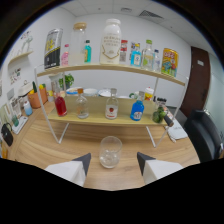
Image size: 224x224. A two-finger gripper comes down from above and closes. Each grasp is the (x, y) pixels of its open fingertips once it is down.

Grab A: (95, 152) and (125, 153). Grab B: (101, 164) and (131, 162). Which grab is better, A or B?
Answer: A

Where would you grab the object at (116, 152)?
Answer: [[97, 147], [124, 150]]

